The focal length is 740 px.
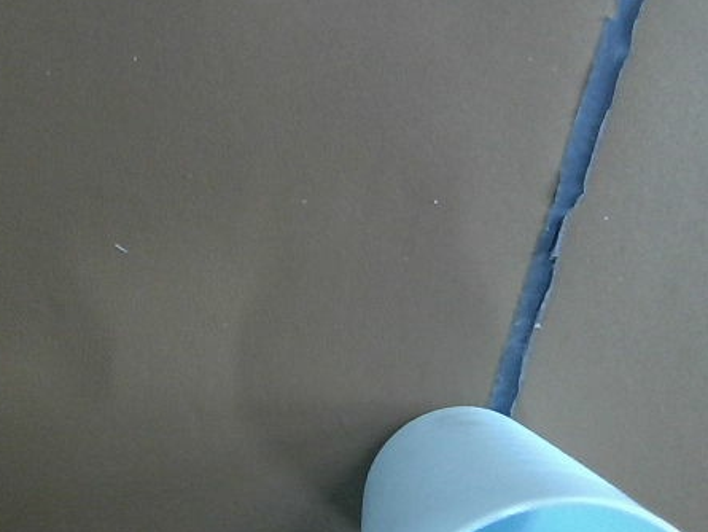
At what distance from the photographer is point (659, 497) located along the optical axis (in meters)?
0.238

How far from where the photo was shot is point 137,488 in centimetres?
22.1

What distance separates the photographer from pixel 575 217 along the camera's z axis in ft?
0.723

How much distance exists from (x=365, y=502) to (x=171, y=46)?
0.140 meters

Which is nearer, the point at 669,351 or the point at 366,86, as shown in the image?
the point at 366,86

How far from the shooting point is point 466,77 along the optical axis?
0.211 meters

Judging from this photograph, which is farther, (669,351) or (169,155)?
(669,351)

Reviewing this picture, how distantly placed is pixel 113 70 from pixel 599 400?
173mm

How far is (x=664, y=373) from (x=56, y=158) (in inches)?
7.55

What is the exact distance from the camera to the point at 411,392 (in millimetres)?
224

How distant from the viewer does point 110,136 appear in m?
0.205

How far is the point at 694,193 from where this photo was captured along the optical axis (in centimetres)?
22.3

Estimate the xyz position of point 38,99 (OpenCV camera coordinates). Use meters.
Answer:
(-0.086, -0.045, 0.202)

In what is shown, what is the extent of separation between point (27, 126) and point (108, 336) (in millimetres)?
62

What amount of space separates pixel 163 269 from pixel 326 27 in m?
0.082

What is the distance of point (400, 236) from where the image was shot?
0.711 feet

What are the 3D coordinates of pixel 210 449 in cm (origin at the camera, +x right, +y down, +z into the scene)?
(-4.3, 5.5, 22.2)

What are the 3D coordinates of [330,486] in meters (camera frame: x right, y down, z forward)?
(-0.007, 0.067, 0.227)

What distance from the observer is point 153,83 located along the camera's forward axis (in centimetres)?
20.4

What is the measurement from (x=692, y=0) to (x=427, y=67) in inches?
3.16
